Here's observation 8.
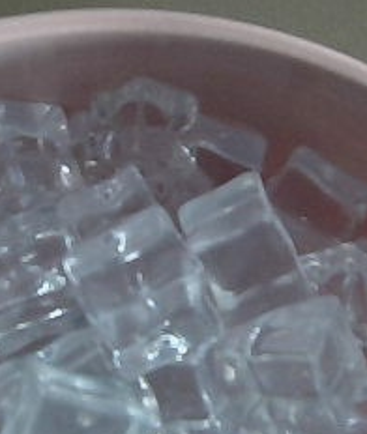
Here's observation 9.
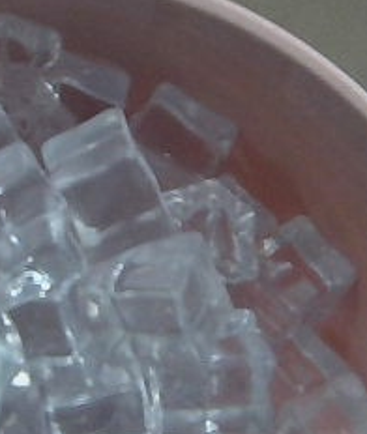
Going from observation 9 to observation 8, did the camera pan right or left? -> left
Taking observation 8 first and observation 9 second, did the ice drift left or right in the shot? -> left
